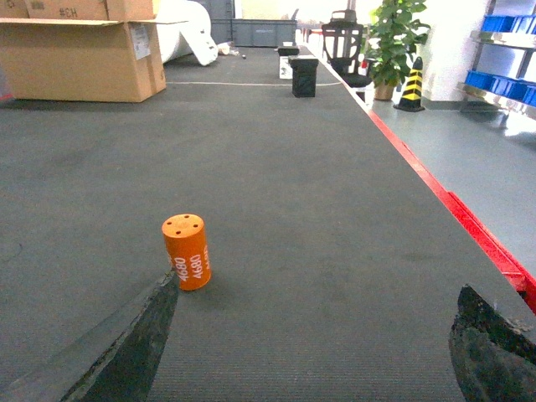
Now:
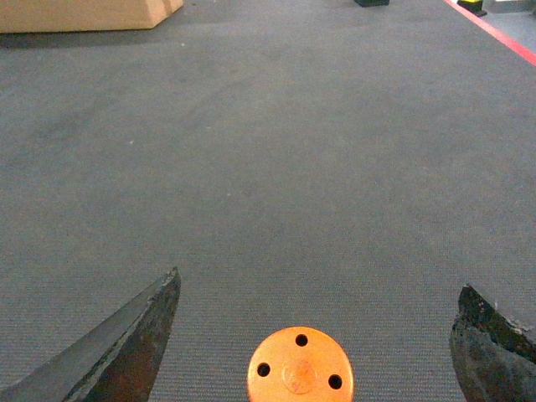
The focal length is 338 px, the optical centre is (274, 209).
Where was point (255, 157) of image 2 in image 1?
[195, 178]
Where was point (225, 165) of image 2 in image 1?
[175, 181]
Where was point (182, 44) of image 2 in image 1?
[161, 114]
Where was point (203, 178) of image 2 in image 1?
[160, 186]
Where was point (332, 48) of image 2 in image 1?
[265, 122]
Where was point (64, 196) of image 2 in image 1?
[72, 192]
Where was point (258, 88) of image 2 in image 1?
[207, 142]
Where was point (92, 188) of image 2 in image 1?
[90, 189]
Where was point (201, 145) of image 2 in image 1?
[162, 171]
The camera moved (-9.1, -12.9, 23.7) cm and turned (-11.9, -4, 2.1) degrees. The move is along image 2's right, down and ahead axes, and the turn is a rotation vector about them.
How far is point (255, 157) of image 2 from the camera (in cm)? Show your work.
Match in image 1: (195, 178)
Lens distortion: small
Without the rotation = (195, 178) rotated by (11.9, 4, -2.1) degrees = (214, 108)
Disparity in y = 108 - 157 = -49 px
Pixels from centre = 108 - 209 = -101 px
Depth = (focal length · move down - pixels from centre · move ahead) / disparity = (338 · (-12.9) - (-101) · 23.7) / (-49) = (-4360.2 - (-2393.7)) / (-49) = -1966.5 / (-49) = 40.1 cm
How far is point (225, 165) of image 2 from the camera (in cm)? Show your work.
Match in image 1: (175, 181)
Lens distortion: small
Without the rotation = (175, 181) rotated by (11.9, 4, -2.1) degrees = (195, 113)
Disparity in y = 113 - 165 = -52 px
Pixels from centre = 113 - 209 = -96 px
Depth = (focal length · move down - pixels from centre · move ahead) / disparity = (338 · (-12.9) - (-96) · 23.7) / (-52) = (-4360.2 - (-2275.2)) / (-52) = -2085 / (-52) = 40.1 cm
